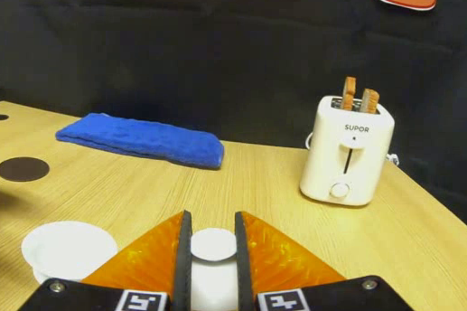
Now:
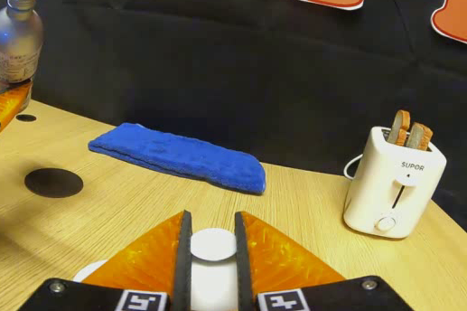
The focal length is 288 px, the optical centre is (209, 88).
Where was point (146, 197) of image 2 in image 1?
[107, 176]
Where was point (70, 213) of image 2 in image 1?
[35, 194]
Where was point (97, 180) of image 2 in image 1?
[62, 165]
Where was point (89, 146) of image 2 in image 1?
[56, 136]
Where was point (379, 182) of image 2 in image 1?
[326, 147]
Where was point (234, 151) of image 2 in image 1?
[194, 131]
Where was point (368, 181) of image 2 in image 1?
[317, 147]
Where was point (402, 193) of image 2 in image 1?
[351, 156]
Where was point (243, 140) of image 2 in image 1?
[201, 120]
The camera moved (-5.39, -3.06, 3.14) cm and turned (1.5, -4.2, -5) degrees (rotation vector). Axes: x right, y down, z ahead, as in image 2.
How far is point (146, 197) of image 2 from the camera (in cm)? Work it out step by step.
Match in image 1: (107, 176)
Lens distortion: too large to triangulate
Depth ≈ 42.7 cm
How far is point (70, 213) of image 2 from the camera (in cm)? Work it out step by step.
Match in image 1: (35, 194)
Lens distortion: too large to triangulate
Depth ≈ 33.1 cm
